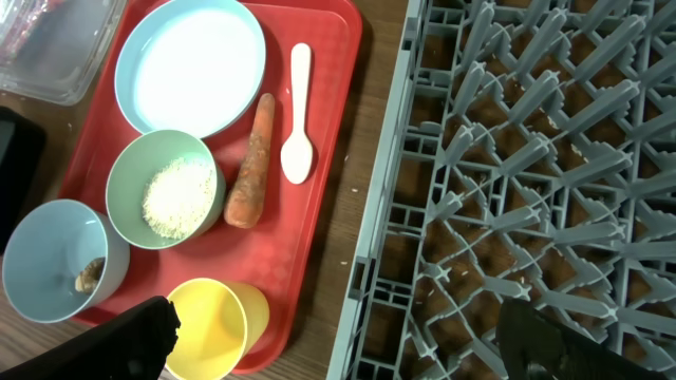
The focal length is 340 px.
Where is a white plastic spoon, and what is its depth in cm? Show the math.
Pixel: (298, 117)
Endpoints: (296, 44), (296, 184)
Apparent size = 184 - 44 = 140 px
Real size ≈ 15.8 cm
Distance from the camera = focal length * real size / apparent size = 340 * 15.8 / 140 = 38.4 cm
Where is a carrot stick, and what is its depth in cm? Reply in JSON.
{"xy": [251, 163], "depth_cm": 34.2}
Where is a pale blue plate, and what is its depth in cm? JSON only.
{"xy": [191, 65], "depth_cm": 40.4}
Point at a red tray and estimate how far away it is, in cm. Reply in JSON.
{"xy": [338, 96], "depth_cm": 36.2}
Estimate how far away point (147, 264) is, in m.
0.366
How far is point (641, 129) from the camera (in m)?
0.297
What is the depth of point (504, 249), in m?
0.314
